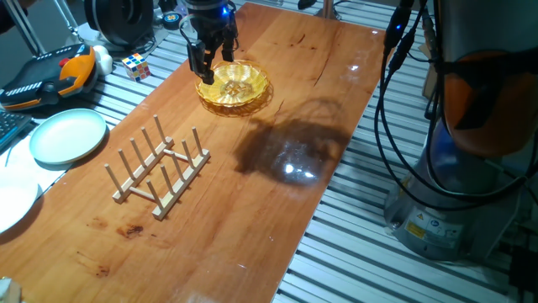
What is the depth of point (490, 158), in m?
0.496
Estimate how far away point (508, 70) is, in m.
0.447
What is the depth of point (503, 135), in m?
0.473
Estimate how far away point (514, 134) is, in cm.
46.9
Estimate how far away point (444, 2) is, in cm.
47.4
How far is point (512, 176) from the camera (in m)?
0.517
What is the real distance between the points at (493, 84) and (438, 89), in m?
0.077
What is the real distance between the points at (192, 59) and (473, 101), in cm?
49.1
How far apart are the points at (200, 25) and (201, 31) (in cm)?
1.2
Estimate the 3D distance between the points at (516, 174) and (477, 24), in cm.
20.7
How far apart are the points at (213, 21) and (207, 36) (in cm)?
3.6
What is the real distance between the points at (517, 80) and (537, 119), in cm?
5.8
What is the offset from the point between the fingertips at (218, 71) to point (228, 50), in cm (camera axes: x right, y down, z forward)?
1.9, -4.5, 0.5
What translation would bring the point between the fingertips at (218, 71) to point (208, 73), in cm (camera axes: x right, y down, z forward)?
-1.3, 1.6, -5.4
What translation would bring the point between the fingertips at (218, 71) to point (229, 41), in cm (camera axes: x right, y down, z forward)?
2.5, -5.3, -3.5
